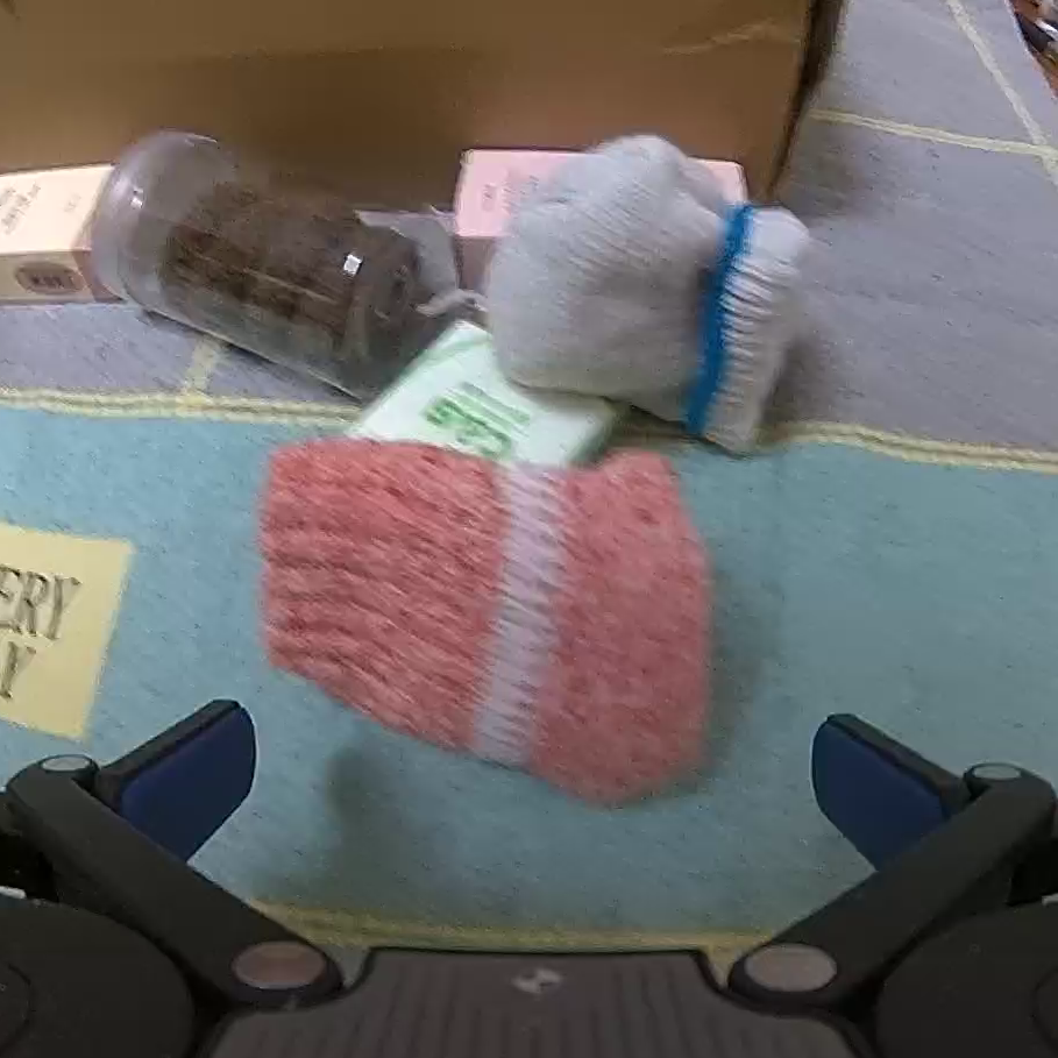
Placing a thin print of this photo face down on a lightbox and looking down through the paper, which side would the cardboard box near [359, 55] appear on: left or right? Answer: Right.
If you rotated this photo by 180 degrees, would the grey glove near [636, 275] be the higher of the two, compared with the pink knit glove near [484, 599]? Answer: No.
